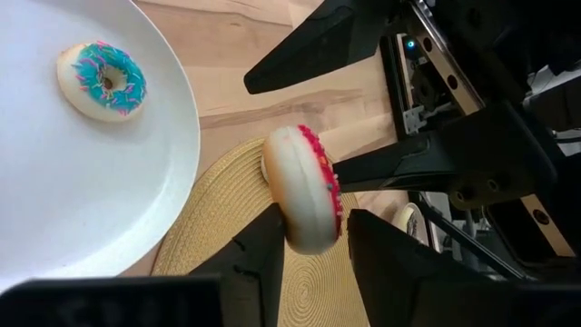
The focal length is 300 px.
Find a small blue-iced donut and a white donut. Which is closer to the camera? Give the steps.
Small blue-iced donut: at (102, 80), depth ~ 17.9 cm
White donut: at (297, 169), depth ~ 9.6 cm
Comparison: 9.6 < 17.9
Closer to the camera: white donut
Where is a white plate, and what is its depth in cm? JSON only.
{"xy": [97, 176], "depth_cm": 18.5}
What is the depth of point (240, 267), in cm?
6.1
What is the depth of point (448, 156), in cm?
10.1
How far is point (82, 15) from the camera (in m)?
0.186
